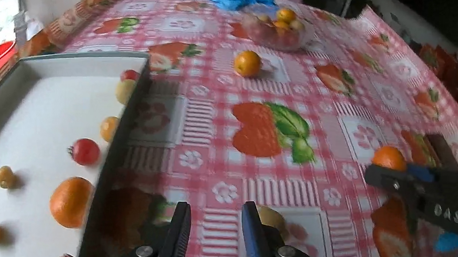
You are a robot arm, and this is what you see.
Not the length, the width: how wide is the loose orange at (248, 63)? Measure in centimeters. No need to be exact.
3
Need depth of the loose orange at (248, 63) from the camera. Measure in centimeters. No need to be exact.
25
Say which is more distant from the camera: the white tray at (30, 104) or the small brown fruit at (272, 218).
white tray
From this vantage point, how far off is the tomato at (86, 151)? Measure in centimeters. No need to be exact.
16
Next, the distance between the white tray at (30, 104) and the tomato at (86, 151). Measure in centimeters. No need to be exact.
14
